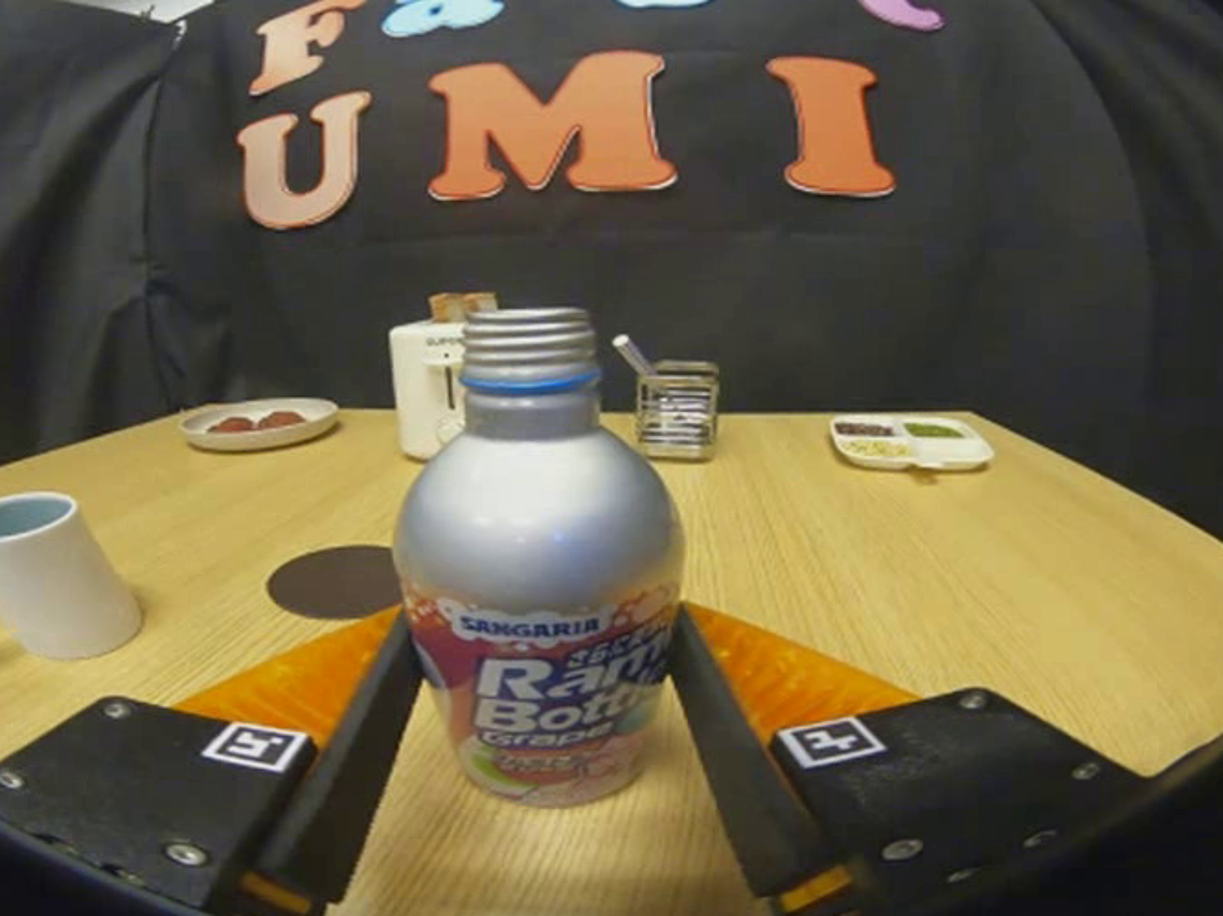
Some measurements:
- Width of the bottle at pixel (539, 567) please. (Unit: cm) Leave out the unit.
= 5.9
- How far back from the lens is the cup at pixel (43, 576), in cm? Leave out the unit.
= 19.1
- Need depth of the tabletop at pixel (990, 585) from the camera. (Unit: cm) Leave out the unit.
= 24.5
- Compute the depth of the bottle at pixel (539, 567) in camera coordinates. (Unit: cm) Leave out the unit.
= 10.6
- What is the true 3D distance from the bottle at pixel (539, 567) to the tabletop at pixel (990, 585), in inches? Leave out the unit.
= 11.8
